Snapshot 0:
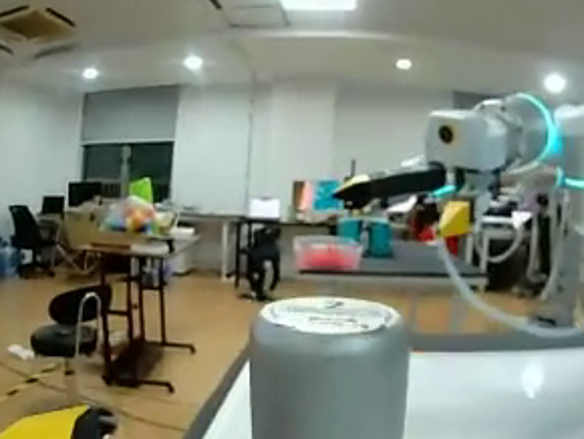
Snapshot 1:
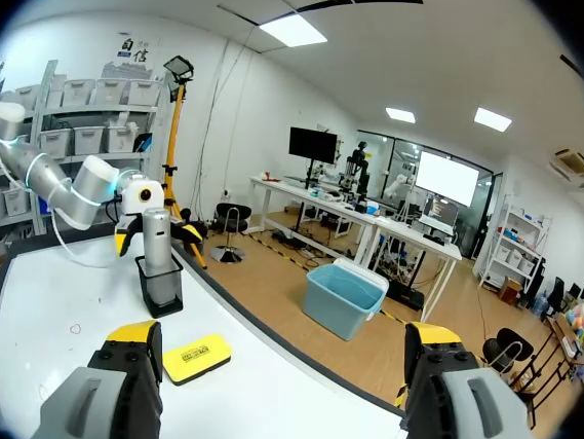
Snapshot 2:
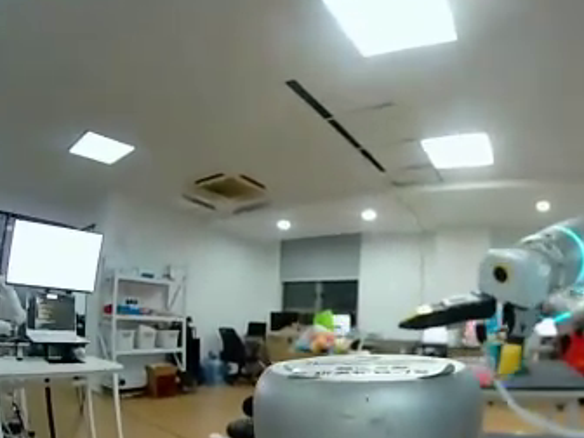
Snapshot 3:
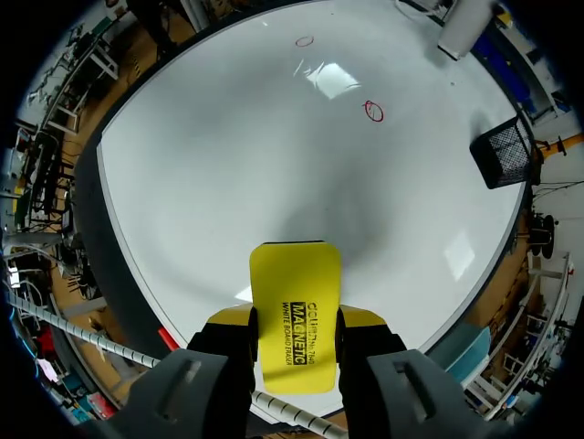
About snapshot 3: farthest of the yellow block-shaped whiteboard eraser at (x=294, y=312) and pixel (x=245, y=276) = pixel (x=245, y=276)
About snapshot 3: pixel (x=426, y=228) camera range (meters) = 0.17
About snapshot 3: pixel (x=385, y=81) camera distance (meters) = 0.18
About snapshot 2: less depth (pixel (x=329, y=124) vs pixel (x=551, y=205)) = pixel (x=329, y=124)
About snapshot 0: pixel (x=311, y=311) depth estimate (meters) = 0.12
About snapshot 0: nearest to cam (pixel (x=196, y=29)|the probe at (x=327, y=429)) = probe at (x=327, y=429)
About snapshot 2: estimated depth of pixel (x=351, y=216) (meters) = 5.04
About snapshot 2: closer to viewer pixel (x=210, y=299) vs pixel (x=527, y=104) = pixel (x=527, y=104)
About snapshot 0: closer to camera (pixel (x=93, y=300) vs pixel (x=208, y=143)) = pixel (x=93, y=300)
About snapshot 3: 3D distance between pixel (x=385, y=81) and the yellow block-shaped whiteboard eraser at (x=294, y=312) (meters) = 0.27
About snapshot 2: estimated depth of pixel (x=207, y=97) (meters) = 2.76
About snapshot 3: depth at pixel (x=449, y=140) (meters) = 0.17
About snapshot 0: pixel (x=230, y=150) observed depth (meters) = 5.06
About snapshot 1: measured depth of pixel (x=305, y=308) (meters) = 1.52
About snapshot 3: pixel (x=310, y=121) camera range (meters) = 0.18
